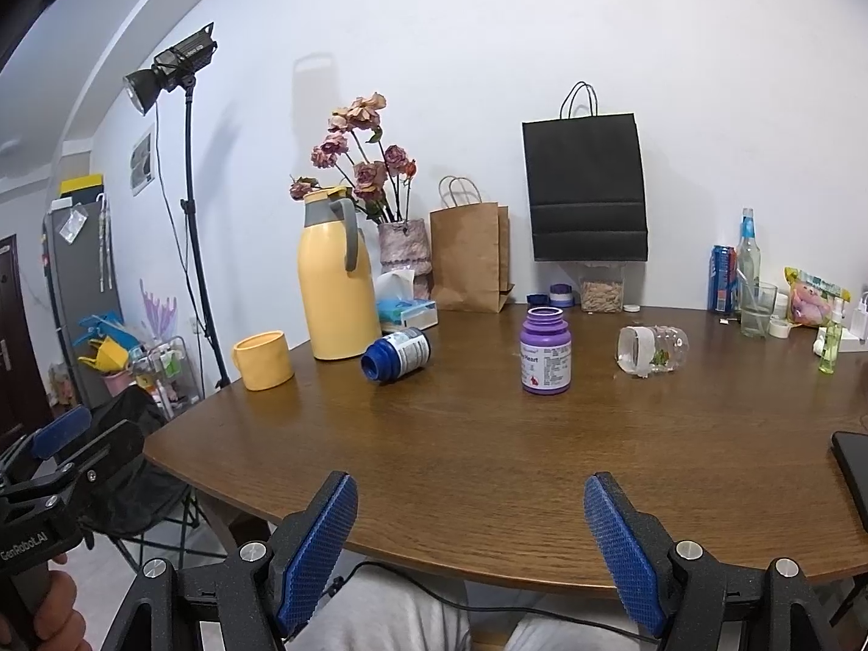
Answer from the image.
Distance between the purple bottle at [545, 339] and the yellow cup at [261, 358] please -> About 437 mm
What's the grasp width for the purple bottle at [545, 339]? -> About 61 mm
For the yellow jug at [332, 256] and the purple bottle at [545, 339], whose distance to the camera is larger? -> The yellow jug
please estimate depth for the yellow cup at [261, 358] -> About 536 mm
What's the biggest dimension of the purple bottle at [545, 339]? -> About 107 mm
